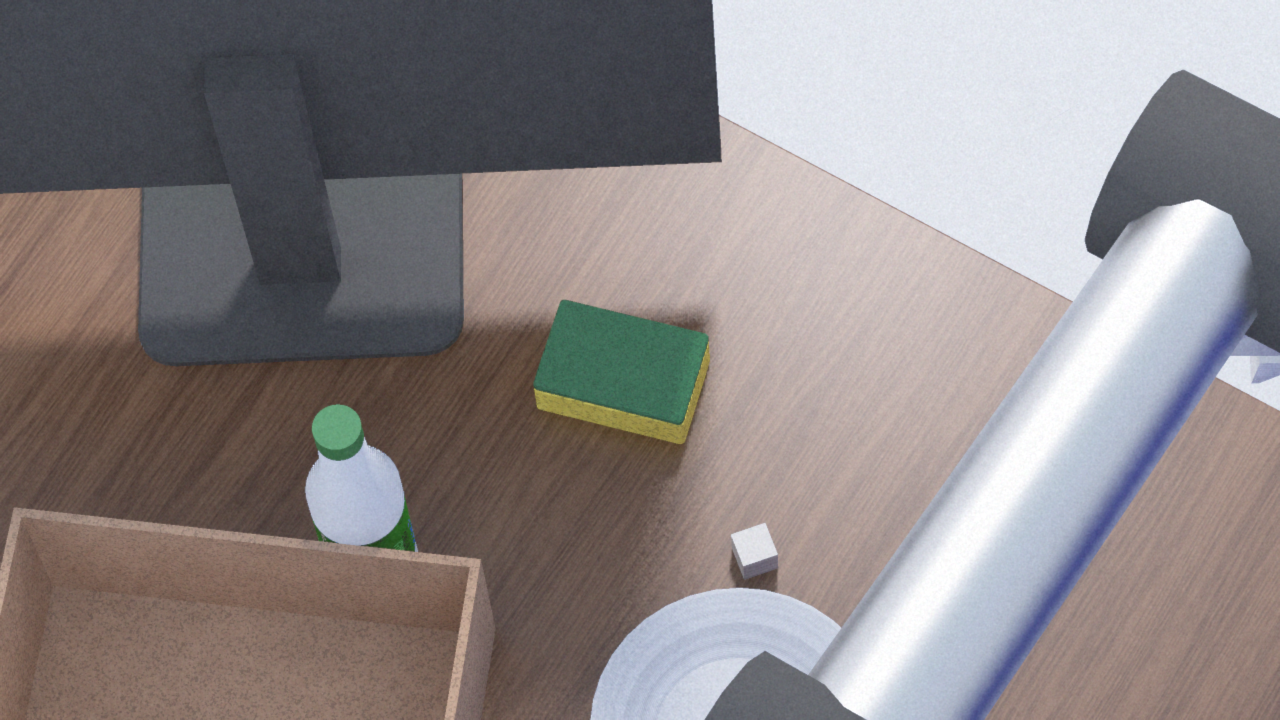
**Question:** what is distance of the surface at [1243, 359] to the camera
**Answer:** 3.48 metres

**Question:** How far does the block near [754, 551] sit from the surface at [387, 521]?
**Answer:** 0.25 metres

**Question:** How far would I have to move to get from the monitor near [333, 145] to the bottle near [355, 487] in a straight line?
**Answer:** 0.25 metres

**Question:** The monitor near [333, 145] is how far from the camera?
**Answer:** 2.69 metres

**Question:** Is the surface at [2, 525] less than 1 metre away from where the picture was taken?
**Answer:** no

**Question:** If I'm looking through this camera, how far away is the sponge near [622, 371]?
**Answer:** 2.74 metres

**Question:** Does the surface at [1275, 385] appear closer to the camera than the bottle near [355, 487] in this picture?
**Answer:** no

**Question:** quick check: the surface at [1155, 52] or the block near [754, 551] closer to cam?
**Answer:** the block near [754, 551]

